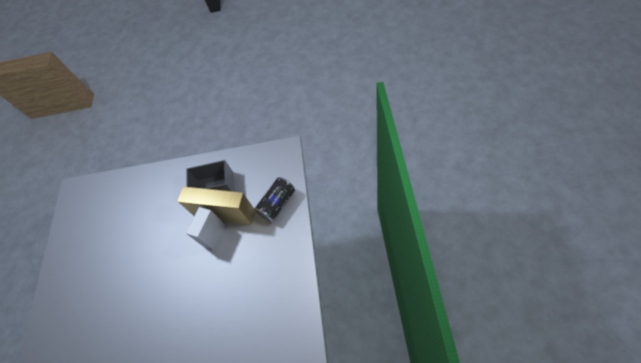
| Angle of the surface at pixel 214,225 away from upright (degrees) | 0 |
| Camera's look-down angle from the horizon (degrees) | 61 |
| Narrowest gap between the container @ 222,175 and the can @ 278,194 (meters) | 0.102 |
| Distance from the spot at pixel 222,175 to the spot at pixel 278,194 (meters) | 0.237 |
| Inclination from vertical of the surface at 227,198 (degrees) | 90 |
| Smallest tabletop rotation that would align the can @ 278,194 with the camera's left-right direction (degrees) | 57 |
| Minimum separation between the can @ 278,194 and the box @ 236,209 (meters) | 0.010 |
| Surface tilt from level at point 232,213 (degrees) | 90 |
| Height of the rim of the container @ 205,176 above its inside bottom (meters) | 0.072 |
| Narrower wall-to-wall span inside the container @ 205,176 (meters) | 0.078 |
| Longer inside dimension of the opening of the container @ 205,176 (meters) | 0.114 |
